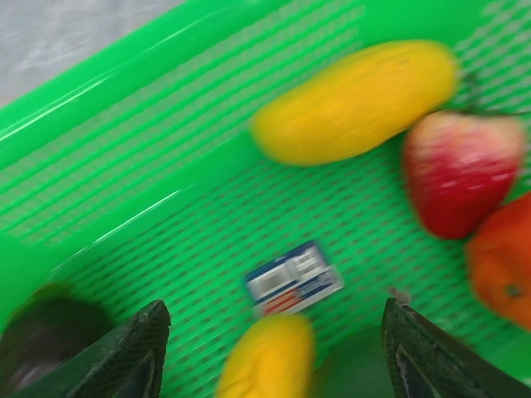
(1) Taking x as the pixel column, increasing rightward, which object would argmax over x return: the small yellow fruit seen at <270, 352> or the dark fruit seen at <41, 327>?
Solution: the small yellow fruit
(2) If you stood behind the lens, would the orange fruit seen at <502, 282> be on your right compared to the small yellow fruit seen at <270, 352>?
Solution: yes
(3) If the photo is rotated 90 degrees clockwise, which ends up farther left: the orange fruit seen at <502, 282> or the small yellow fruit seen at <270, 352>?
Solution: the small yellow fruit
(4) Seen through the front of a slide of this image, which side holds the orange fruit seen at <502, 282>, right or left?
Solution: right
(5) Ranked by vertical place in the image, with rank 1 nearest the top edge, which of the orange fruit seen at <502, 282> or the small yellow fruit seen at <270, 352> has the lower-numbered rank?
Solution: the orange fruit
